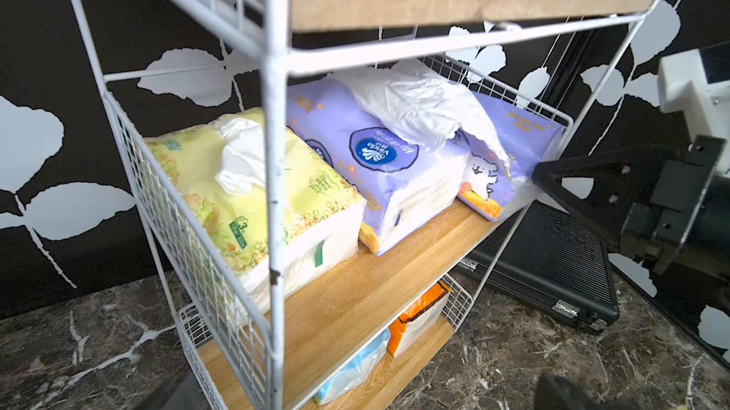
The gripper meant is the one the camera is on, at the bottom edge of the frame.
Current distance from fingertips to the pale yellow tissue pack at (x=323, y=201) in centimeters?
~11.6 cm
